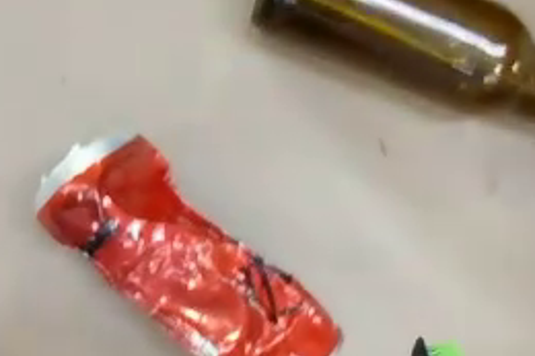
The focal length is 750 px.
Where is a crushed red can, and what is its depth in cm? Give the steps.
Location: (239, 313)
Edge pixels: (149, 312), (222, 233)
Size in pixels = √((222 − 149)² + (312 − 233)²) = 108 px
Physical size ≈ 4.1 cm
Depth = focal length × physical size ÷ size in pixels = 750 × 4.1 ÷ 108 = 28.5 cm
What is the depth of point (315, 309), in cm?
27.6
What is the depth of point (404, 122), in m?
0.334
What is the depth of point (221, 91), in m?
0.327
